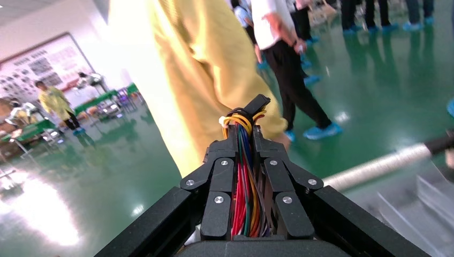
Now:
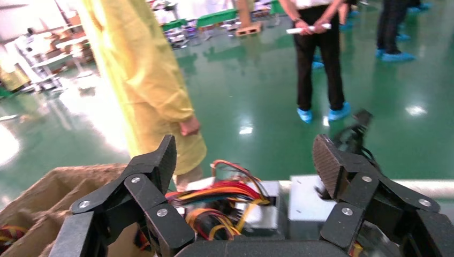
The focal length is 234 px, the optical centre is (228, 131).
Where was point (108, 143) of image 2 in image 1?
[50, 241]
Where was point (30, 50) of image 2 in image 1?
out of view
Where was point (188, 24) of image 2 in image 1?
[119, 93]
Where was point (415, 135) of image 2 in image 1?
[342, 138]
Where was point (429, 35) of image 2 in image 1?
[325, 57]
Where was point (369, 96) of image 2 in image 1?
[297, 117]
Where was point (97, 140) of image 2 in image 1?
[33, 244]
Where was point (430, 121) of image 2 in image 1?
[349, 124]
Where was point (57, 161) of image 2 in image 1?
out of view
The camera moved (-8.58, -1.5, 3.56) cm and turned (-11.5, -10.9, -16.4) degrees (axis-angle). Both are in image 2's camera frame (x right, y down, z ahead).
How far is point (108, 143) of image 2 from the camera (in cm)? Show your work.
Same point in image 1: (50, 241)
Lens distortion: small
Corrected for the turn = (50, 241) rotated by (11.5, 10.9, 16.4) degrees = (105, 140)
Disparity in x = 105 - 108 = -3 px, too small to triangulate
Depth ~ 273.4 cm
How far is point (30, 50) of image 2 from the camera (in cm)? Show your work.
Same point in image 1: out of view, so can't triangulate
Depth ~ 484.0 cm
